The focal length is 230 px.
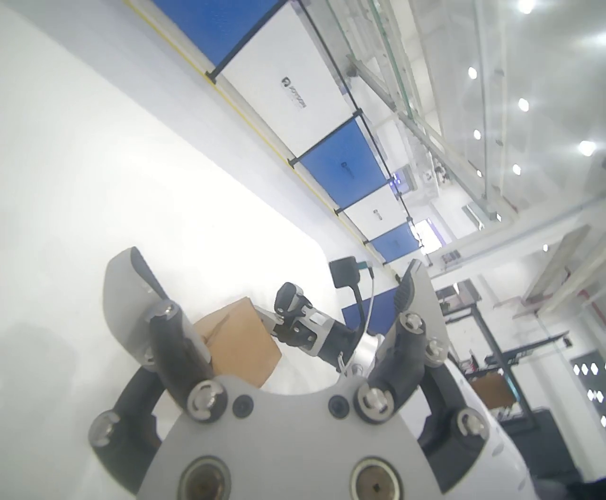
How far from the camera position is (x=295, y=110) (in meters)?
2.811

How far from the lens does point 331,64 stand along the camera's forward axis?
257.3 centimetres

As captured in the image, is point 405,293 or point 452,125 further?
point 452,125

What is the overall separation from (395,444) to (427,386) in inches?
1.36

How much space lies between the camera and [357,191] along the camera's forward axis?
3995 mm

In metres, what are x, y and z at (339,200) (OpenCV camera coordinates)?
(0.829, -0.899, 4.139)

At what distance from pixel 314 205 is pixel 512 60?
4116mm

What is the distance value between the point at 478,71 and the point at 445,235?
370.0cm

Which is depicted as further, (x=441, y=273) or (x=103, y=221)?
(x=441, y=273)

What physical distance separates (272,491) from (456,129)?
728.6 cm

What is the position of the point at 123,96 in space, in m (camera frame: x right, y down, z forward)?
(-0.287, -0.256, 0.357)

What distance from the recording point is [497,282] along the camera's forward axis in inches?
225.44

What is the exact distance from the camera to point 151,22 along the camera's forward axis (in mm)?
1869

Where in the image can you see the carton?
[236, 340]

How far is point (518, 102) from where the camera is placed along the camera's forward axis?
3719 millimetres

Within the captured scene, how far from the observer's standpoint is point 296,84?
256.0 centimetres

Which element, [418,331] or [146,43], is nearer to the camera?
[418,331]

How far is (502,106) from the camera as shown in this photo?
3.955m
